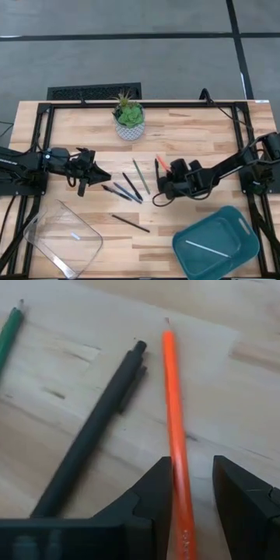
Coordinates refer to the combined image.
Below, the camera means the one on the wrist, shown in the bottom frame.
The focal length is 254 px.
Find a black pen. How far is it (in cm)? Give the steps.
Pixel: (91, 432)
Endpoints: (82, 426), (102, 437)
Size in pixels = √((102 − 82)² + (437 − 426)²) = 23 px
Actual size ≈ 1.1 cm
Depth = focal length × actual size ÷ size in pixels = 254 × 1.1 ÷ 23 = 12.1 cm
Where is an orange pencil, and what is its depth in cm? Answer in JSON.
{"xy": [176, 428], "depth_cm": 12.1}
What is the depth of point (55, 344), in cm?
15.9
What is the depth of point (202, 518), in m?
0.106
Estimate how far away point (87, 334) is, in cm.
16.0
